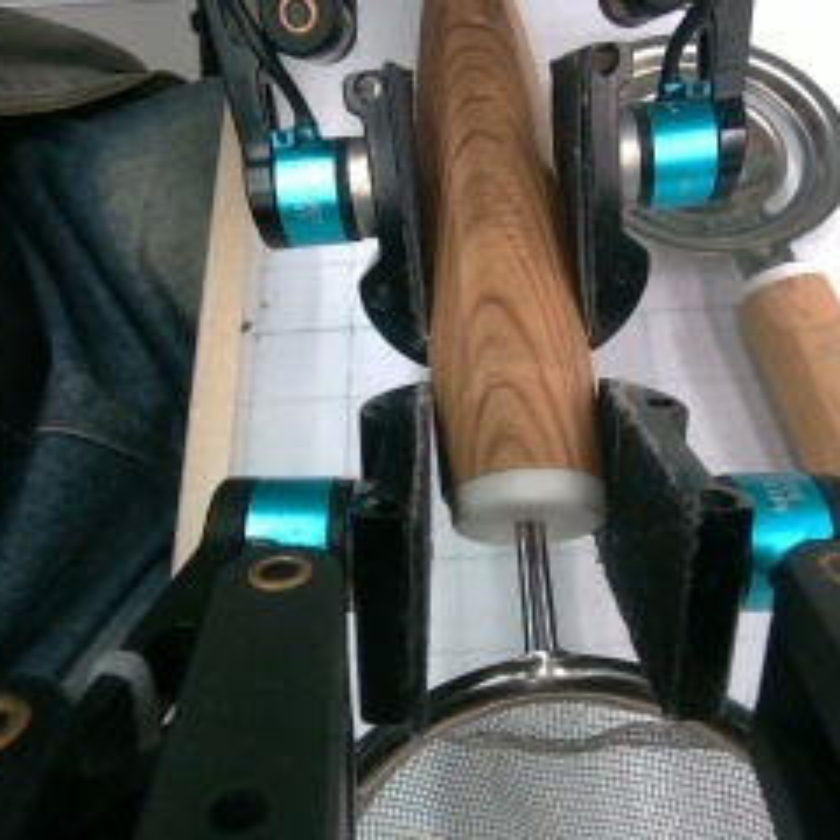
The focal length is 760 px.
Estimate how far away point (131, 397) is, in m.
0.288
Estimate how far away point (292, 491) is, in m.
0.077
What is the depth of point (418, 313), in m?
0.110
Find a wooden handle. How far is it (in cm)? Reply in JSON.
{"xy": [505, 344], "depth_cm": 9.9}
